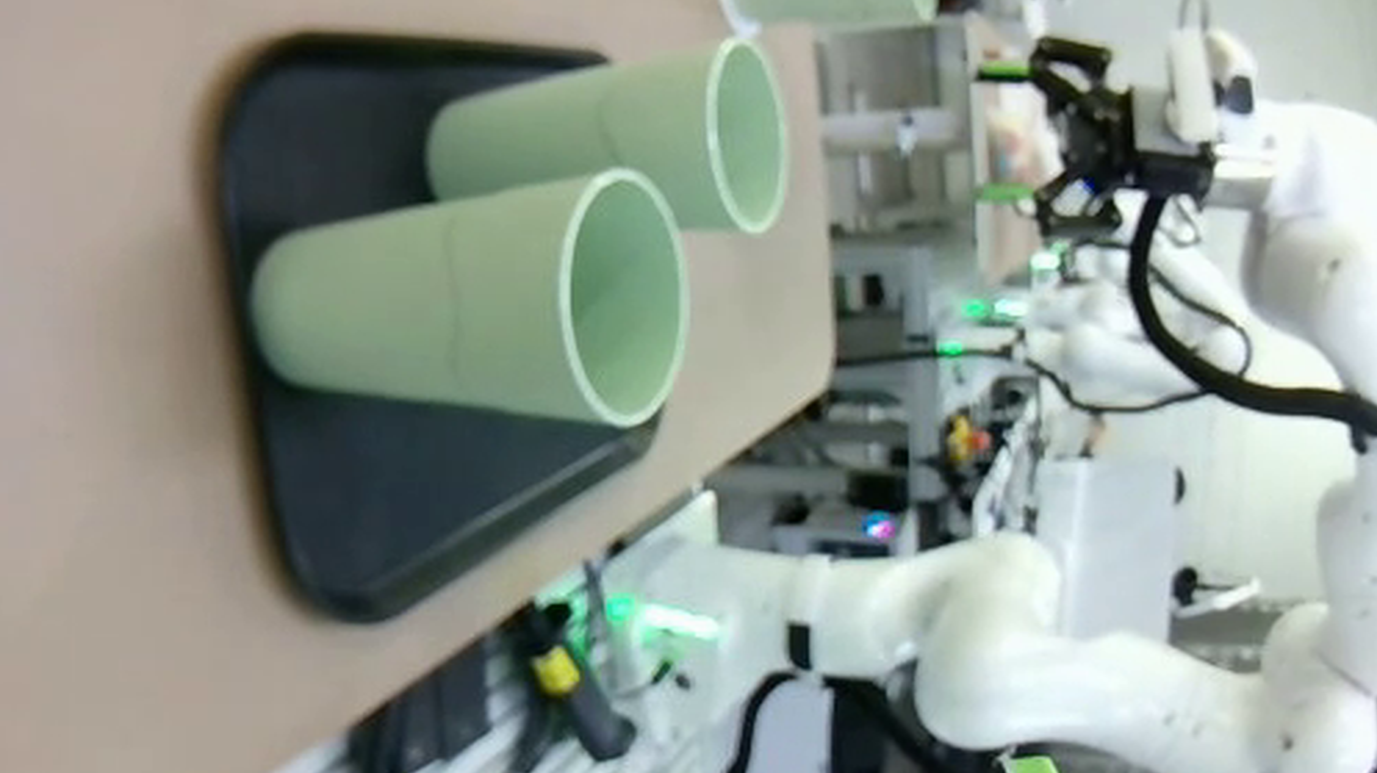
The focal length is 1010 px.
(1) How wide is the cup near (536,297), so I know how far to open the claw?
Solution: Roughly 2.9 inches.
